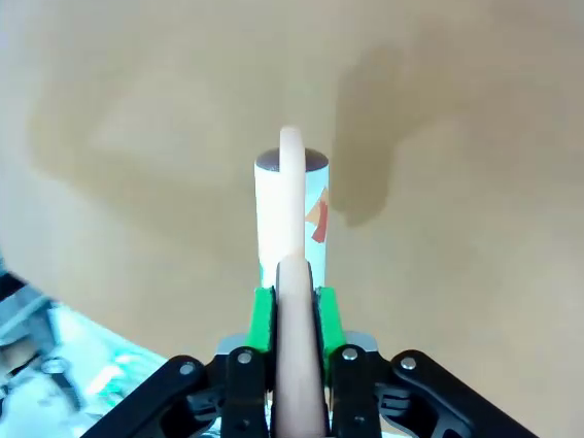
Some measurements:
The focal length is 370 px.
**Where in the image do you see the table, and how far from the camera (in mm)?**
x=469, y=121, 270 mm

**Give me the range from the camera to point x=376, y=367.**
117 mm

